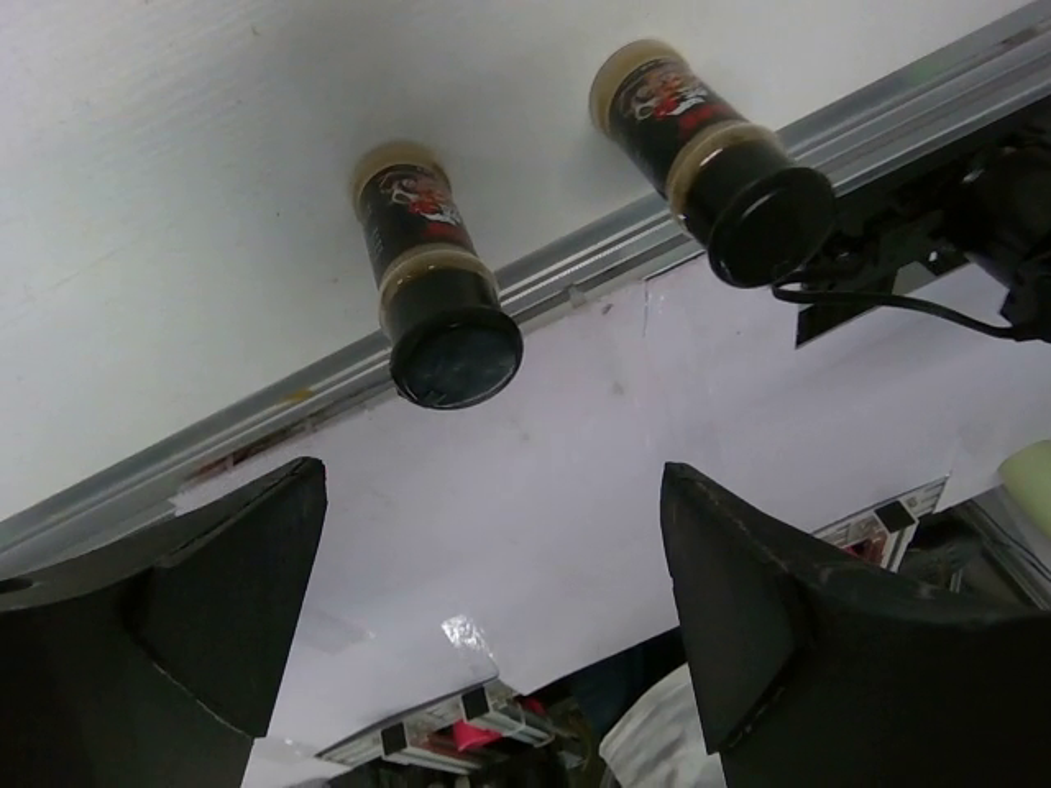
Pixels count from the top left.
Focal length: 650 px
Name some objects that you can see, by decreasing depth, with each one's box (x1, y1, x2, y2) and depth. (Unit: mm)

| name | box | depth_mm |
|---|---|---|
| black spice jar | [351, 143, 522, 409] | 186 |
| black spice jar | [590, 41, 836, 287] | 185 |

